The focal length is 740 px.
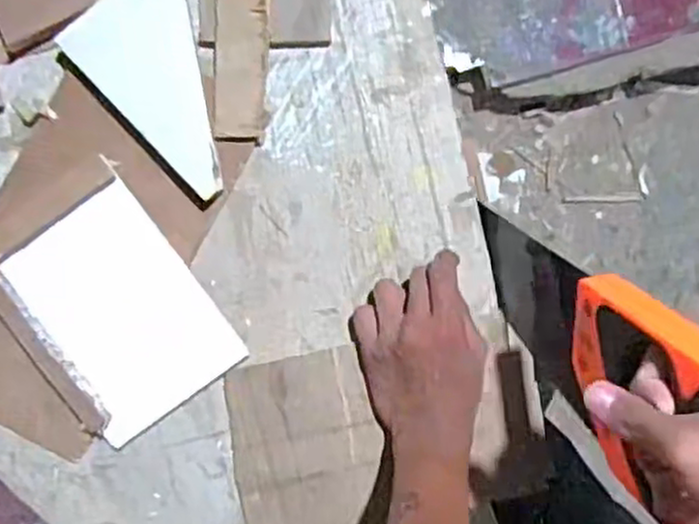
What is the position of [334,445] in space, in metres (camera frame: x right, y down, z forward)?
(-0.011, 0.146, 0.579)

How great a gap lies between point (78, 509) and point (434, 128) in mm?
409

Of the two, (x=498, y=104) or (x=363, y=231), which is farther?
(x=498, y=104)

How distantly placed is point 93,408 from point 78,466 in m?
0.053

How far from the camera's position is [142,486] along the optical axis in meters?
0.580

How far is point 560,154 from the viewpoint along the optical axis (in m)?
1.274

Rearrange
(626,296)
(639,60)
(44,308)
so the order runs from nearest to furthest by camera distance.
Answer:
(626,296) < (44,308) < (639,60)

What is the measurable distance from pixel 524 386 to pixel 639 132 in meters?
0.828

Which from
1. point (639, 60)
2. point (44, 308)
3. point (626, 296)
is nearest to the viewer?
point (626, 296)

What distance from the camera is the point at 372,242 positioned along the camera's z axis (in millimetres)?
580

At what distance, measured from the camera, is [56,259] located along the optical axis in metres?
0.563

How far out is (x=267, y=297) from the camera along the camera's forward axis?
57.6cm

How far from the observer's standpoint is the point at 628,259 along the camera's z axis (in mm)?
1280

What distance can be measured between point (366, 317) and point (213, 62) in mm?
222

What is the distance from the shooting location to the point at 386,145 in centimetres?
57.8

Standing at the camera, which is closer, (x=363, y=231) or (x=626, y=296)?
(x=626, y=296)

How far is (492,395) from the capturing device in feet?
1.897

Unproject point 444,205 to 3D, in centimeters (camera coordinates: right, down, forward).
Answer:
(7.4, -4.4, 57.9)

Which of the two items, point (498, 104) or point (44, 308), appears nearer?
point (44, 308)

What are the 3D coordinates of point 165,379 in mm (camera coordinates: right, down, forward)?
(-143, 92, 570)

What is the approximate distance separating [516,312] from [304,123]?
0.223m

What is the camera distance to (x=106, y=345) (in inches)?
22.31

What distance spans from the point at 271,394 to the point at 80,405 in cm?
14.6
